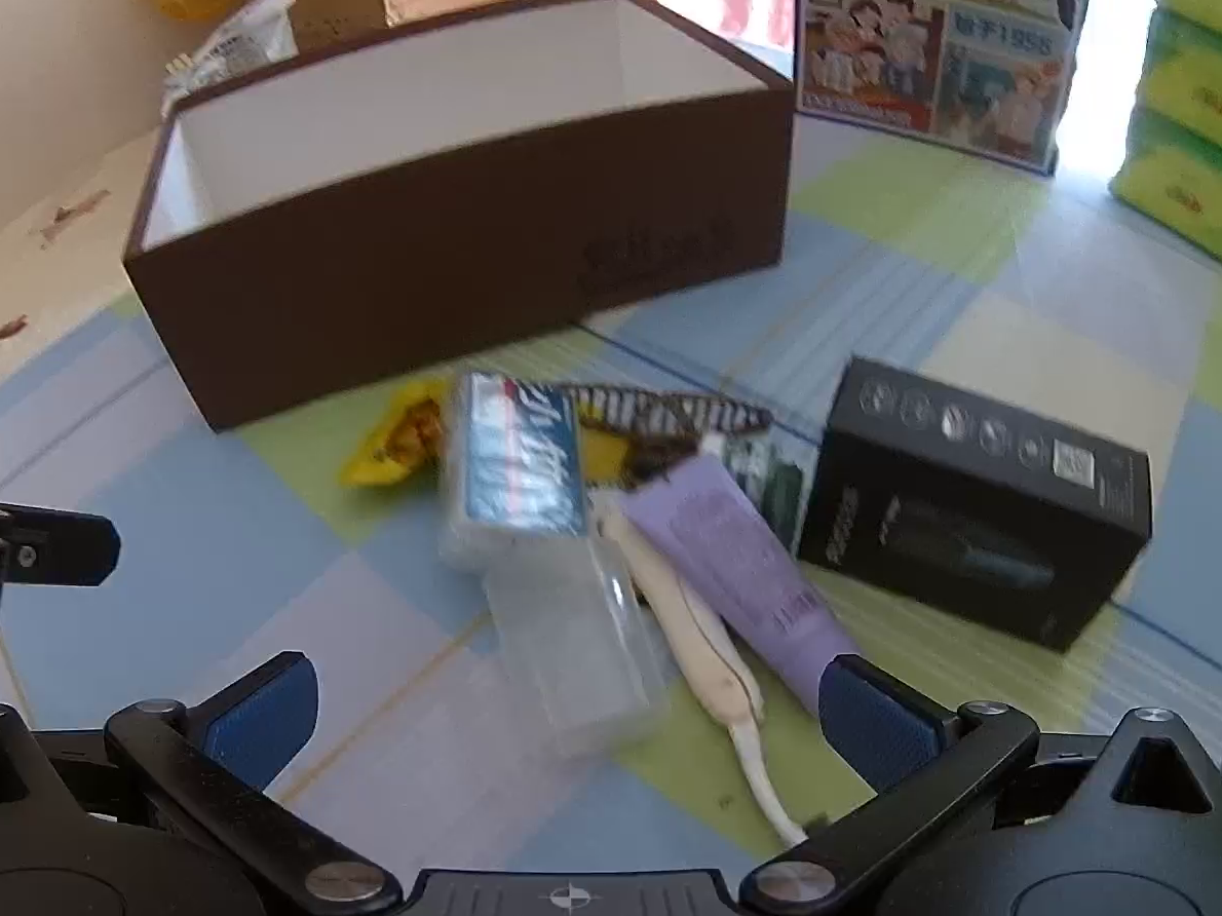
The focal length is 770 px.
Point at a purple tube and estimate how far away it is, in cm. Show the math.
Position in the image: (693, 513)
Opposite edges: (715, 610), (783, 549)
Span in the image = √((783 - 715)² + (610 - 549)²) = 91 px
Physical span ≈ 3.3 cm
Depth = focal length · physical span / span in the image = 770 · 3.3 / 91 = 27.9 cm
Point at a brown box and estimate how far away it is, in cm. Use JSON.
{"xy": [470, 180], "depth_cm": 33.1}
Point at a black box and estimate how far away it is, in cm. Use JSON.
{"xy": [984, 509], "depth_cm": 23.8}
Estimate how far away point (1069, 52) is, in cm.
40.6
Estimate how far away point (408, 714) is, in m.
0.276
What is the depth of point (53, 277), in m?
1.108
